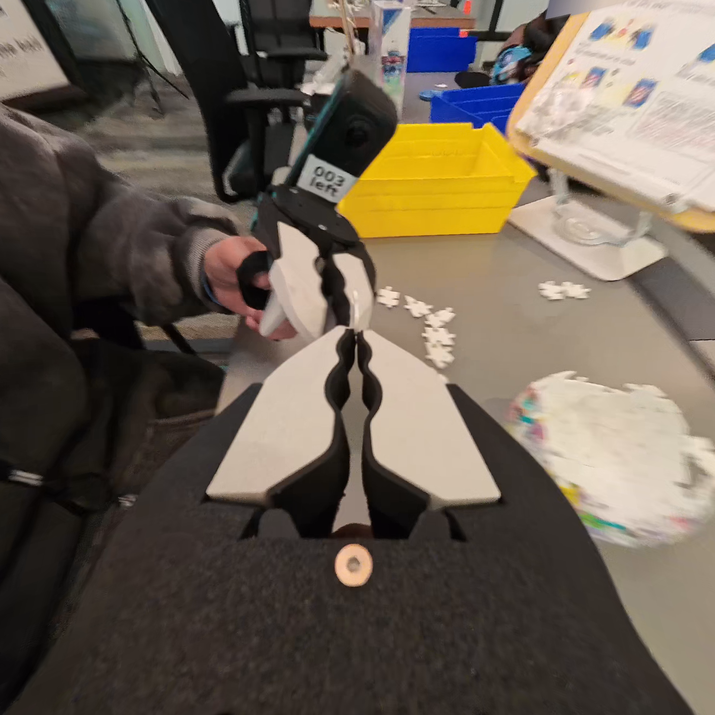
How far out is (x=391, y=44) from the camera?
2.540 ft

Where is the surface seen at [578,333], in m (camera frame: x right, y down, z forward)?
(0.298, -0.033, 0.404)

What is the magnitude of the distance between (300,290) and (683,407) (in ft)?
1.467

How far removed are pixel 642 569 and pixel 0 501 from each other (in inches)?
19.80

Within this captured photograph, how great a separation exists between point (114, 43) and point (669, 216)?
5141mm

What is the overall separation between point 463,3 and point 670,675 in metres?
4.629

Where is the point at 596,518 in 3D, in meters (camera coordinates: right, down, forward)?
(0.155, 0.105, 0.195)

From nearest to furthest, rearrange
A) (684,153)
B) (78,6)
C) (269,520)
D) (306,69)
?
(269,520) → (684,153) → (306,69) → (78,6)

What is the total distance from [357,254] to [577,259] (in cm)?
44.8

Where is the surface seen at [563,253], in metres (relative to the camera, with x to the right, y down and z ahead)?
(0.343, -0.174, 0.499)

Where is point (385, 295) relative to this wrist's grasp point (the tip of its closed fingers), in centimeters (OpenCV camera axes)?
(4.1, -7.9, 29.4)

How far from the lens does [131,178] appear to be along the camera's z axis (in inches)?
83.18

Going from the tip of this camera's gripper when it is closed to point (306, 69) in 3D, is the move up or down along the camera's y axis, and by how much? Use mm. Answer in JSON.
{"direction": "up", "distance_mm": 1180}

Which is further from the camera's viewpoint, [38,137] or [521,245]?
[521,245]

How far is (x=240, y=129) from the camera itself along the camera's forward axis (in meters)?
1.094

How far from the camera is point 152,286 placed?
30.8 cm

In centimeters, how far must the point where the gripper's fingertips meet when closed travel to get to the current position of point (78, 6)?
519.8

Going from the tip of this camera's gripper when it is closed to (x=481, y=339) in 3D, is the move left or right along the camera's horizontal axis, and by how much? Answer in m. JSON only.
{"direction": "right", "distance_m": 0.164}

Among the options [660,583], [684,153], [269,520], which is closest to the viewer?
[269,520]

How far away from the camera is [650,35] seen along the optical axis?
36.0 cm

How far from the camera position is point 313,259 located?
193 millimetres

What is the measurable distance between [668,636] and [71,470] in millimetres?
506

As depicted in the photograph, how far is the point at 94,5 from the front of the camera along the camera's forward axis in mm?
2955

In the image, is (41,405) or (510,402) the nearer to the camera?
(41,405)

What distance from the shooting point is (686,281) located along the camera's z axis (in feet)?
1.538

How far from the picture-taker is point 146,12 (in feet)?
10.144
